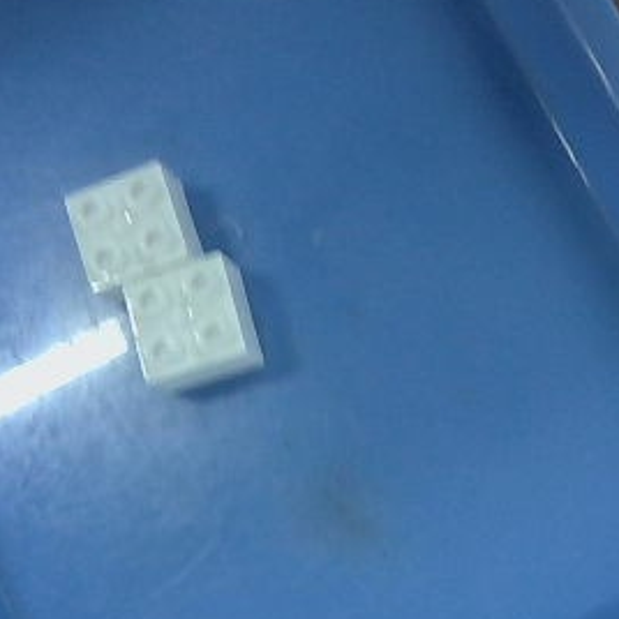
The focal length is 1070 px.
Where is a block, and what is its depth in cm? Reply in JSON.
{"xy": [188, 310], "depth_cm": 31.6}
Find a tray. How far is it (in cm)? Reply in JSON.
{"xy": [543, 518], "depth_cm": 31.2}
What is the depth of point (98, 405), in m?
0.338
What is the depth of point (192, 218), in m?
0.341
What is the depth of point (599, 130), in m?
0.304
